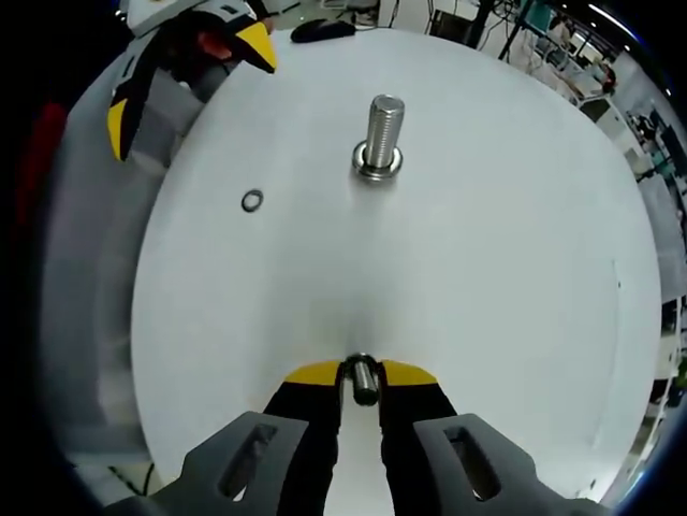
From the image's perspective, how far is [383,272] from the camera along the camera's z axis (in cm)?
14.5

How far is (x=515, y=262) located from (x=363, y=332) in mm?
131

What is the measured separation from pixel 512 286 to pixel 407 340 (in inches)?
3.71

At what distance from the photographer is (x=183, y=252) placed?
5.75 inches

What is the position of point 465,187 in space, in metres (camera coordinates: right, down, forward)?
(0.092, -0.061, 0.161)

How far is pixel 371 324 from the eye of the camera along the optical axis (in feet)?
0.450

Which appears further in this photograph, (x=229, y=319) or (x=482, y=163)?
(x=482, y=163)

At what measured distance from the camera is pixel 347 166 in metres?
0.163

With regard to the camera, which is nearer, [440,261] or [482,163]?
[440,261]

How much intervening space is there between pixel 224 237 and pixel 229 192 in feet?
0.125

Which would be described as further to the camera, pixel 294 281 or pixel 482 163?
pixel 482 163

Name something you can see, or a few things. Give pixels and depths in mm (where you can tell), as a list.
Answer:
- small washer [252, 200]: 156 mm
- small upright bolt [363, 381]
- large bolt [381, 134]: 116 mm

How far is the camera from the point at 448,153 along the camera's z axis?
0.555 ft

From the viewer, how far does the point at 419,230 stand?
15.2 cm

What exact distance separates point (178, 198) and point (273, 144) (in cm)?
10.0

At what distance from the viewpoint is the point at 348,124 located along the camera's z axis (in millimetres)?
174

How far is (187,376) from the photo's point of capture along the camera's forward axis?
0.124m

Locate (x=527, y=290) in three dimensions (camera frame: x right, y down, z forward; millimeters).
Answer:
(142, 22, 143)
